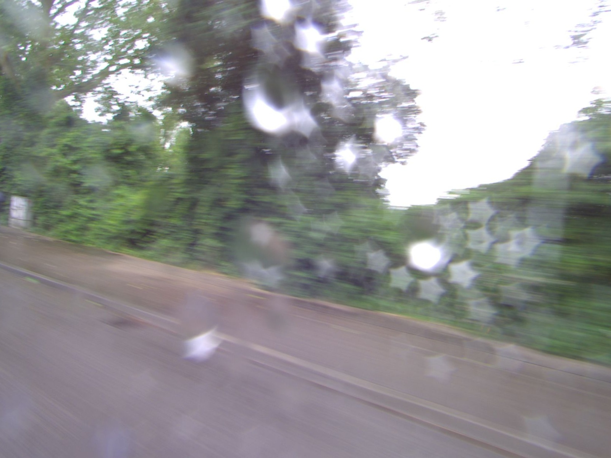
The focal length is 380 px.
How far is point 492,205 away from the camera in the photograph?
7413 millimetres

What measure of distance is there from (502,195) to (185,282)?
7.05 metres

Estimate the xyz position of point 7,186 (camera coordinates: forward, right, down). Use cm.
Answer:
(1825, -1440, -198)

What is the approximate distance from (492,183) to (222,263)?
7.38m

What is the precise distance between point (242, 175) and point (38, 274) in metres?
5.17

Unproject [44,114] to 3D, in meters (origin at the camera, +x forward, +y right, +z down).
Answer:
(17.55, -12.04, -5.08)

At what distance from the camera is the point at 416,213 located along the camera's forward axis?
8.62 m

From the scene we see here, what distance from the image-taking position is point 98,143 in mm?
16112

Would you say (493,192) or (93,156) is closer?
(493,192)

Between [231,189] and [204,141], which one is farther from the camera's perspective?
[204,141]

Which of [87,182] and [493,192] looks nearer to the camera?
[493,192]

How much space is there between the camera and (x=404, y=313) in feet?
26.8

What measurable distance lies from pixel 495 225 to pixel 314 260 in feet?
12.9

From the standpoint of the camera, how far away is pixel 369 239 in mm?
8540

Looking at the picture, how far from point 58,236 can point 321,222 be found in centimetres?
1198

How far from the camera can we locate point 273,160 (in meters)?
11.0

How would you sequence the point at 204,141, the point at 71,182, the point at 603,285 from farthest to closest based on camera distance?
the point at 71,182 > the point at 204,141 > the point at 603,285

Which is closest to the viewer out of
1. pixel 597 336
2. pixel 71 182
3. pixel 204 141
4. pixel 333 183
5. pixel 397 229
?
pixel 597 336

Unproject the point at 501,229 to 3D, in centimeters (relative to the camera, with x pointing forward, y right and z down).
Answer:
(719, 373, 0)

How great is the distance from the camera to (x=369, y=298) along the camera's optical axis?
8434 millimetres

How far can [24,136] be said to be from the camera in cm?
1853

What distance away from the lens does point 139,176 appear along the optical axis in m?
17.0

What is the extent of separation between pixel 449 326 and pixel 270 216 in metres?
5.25
